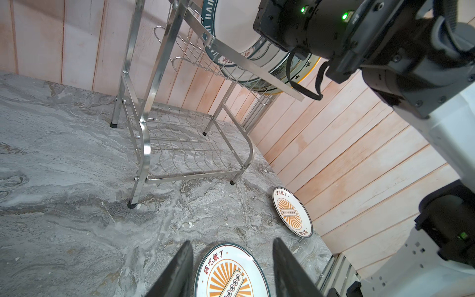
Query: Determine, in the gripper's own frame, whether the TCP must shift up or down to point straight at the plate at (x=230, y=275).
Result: It's down.
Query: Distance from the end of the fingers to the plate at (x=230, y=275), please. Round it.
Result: I estimate 13 inches.
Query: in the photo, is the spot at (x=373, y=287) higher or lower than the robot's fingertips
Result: In the photo, the spot at (x=373, y=287) appears lower than the robot's fingertips.
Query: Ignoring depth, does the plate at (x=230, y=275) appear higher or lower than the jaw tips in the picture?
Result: The plate at (x=230, y=275) is lower in the picture.
